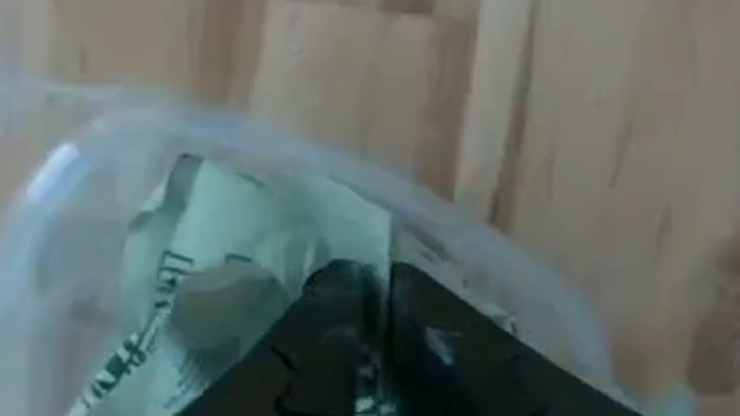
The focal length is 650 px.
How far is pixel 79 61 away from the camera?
13.0cm

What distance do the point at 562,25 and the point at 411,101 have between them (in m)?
0.035

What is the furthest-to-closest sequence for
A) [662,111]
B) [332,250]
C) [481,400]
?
1. [662,111]
2. [332,250]
3. [481,400]

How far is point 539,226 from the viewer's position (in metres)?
0.142

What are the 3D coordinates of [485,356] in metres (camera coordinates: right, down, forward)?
(0.013, 0.017, 0.075)

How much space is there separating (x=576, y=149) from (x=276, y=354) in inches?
3.58

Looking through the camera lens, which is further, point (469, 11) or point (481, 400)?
point (469, 11)

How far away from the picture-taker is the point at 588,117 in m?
0.140

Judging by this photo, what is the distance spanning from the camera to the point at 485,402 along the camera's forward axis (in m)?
0.068

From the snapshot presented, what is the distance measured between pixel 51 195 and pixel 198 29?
0.155ft

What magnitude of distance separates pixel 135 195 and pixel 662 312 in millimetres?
116

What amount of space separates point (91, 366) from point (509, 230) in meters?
0.095

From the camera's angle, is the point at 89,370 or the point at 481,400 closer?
the point at 481,400

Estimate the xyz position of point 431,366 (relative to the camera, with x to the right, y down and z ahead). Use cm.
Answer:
(0.8, 2.0, 8.4)

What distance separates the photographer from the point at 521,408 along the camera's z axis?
0.210 feet

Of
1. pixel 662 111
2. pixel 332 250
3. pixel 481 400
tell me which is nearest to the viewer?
pixel 481 400

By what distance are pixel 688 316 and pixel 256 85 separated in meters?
0.106

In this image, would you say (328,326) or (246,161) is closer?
(328,326)

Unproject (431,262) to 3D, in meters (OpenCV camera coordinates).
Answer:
(0.012, 0.011, 0.137)

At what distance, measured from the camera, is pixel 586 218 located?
5.61 inches

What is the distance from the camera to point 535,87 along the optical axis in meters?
0.138

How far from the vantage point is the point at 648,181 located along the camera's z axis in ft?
0.467

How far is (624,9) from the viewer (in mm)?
137
